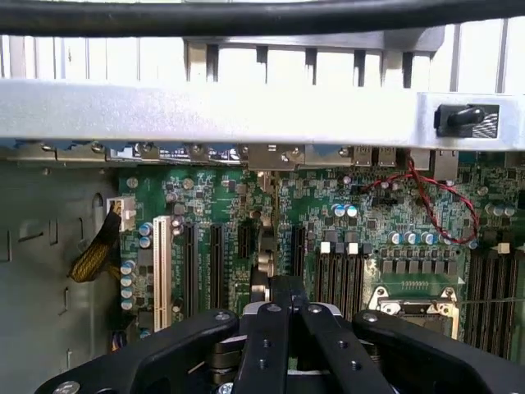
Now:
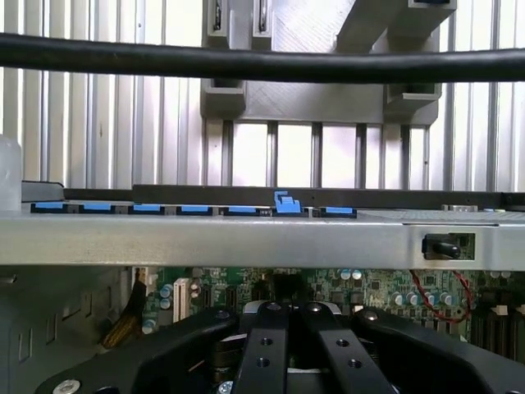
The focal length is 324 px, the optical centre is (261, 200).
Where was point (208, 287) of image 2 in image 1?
[191, 225]
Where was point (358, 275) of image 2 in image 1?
[354, 212]
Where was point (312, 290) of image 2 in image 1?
[303, 228]
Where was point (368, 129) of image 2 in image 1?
[367, 56]
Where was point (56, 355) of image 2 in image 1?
[12, 278]
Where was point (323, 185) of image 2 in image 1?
hidden
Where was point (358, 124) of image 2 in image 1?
[357, 50]
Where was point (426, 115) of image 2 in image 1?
[431, 40]
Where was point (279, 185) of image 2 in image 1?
hidden
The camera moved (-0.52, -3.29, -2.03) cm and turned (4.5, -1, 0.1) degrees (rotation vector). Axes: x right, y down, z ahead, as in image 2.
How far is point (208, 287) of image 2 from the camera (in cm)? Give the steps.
In image 1: (191, 225)
Lens distortion: small
Corrected for the turn = (191, 225) rotated by (-4.5, 1, -0.1) degrees = (196, 251)
Disparity in y = 251 - 287 = -36 px
Pixels from centre = 251 - 200 = 51 px
Depth = (focal length · move down - pixels from centre · move ahead) / disparity = (324 · (-3.29) - 51 · (-2.03)) / (-36) = (-1065.96 - (-103.53)) / (-36) = -962.43 / (-36) = 26.7 cm
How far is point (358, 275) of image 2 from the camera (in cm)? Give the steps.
In image 1: (354, 212)
Lens distortion: small
Corrected for the turn = (354, 212) rotated by (-4.5, 1, -0.1) degrees = (361, 238)
Disparity in y = 238 - 275 = -37 px
Pixels from centre = 238 - 200 = 38 px
Depth = (focal length · move down - pixels from centre · move ahead) / disparity = (324 · (-3.29) - 38 · (-2.03)) / (-37) = (-1065.96 - (-77.14)) / (-37) = -988.82 / (-37) = 26.7 cm
